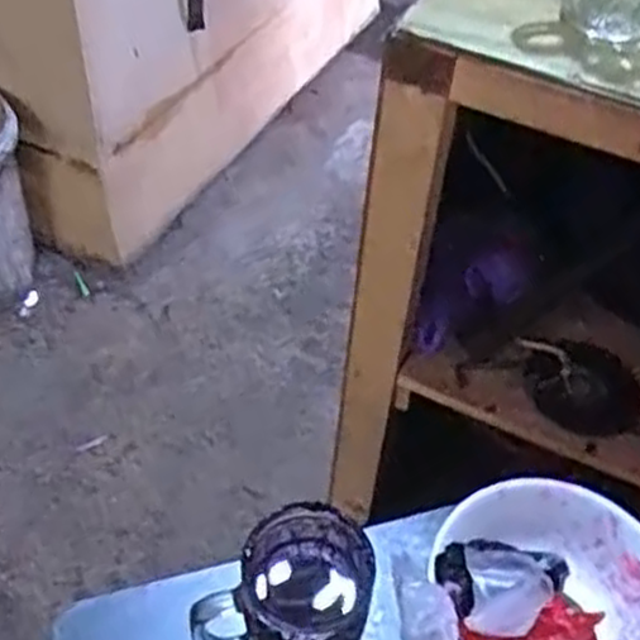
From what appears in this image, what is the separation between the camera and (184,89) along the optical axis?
5.721 ft

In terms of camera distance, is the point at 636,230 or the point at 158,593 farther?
the point at 636,230

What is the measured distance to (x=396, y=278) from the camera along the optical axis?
2.464ft

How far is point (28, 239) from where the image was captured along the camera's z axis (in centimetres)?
160.2

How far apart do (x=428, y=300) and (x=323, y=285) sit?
0.937 metres

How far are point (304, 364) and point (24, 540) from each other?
537mm

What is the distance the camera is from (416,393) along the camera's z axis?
809mm

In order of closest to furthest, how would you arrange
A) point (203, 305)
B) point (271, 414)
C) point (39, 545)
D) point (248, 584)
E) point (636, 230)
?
point (248, 584)
point (636, 230)
point (39, 545)
point (271, 414)
point (203, 305)

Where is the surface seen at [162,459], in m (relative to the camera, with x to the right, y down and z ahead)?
(-0.250, 0.220, 1.471)

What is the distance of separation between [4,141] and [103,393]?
0.449 m

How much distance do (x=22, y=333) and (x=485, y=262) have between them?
1.063 metres

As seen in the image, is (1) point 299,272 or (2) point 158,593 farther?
(1) point 299,272

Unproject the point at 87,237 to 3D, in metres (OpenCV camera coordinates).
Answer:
(-0.426, -0.152, 1.674)

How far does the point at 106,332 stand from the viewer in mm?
1626

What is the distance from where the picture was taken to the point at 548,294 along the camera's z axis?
2.566 ft

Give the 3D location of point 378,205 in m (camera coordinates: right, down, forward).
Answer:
(0.044, -0.086, 0.686)

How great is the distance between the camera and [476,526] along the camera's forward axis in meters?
0.648

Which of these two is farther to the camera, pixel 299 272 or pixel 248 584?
pixel 299 272

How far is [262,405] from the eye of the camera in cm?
156.0

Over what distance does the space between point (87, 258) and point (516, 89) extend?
125.8 cm

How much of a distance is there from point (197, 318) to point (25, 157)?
416 mm

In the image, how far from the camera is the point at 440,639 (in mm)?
570

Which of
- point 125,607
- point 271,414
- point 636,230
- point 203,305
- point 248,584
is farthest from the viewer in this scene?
point 203,305
